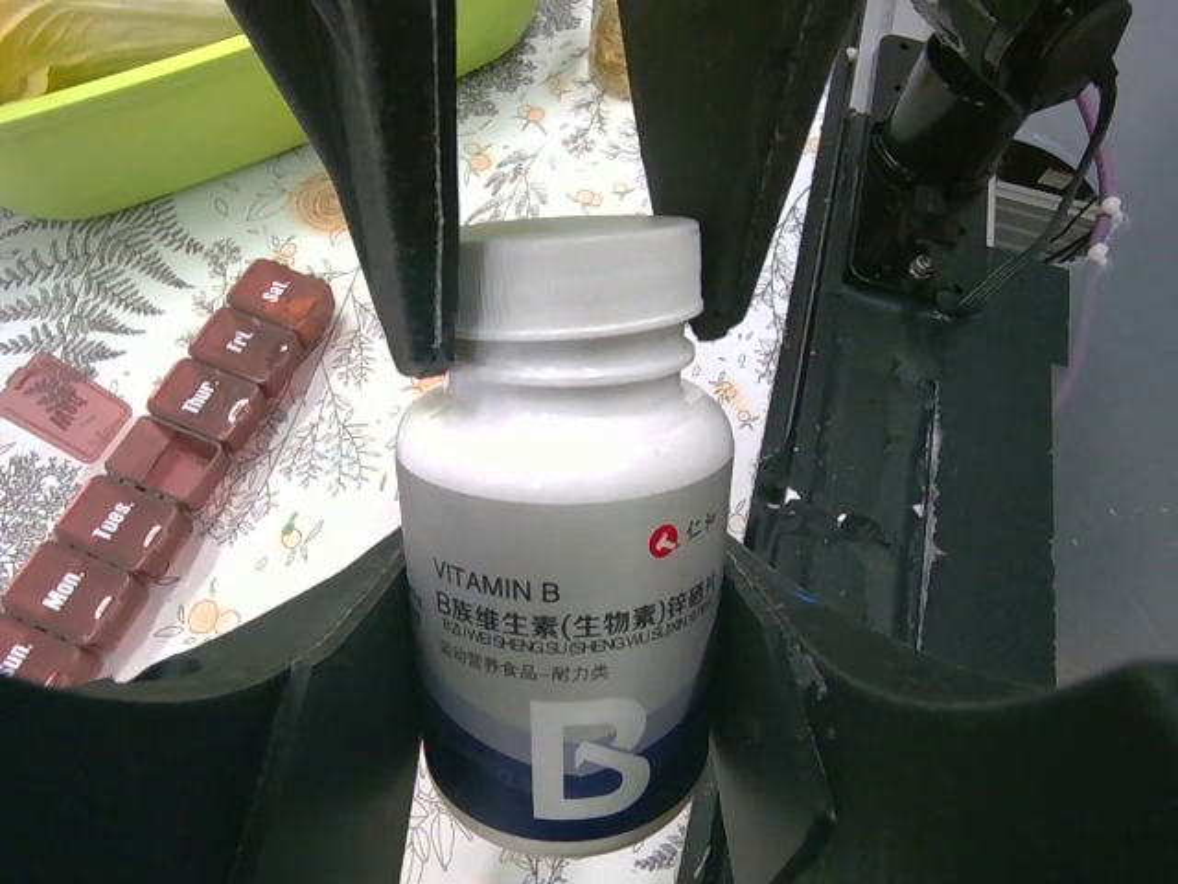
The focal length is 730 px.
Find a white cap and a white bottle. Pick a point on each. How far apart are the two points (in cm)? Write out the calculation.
White cap: at (554, 277), depth ≈ 8.4 cm
White bottle: at (565, 465), depth ≈ 8.8 cm
Difference across the image ≈ 2.2 cm
Depth difference = 8.8 - 8.4 = 0.4 cm
Total distance = √(difference across the image² + depth difference²) = √(2.2² + 0.4²) = 2.2 cm
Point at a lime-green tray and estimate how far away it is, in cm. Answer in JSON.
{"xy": [116, 142], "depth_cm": 30.7}
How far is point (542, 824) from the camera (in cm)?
10.5
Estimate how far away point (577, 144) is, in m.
0.40
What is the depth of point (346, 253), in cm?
35.3
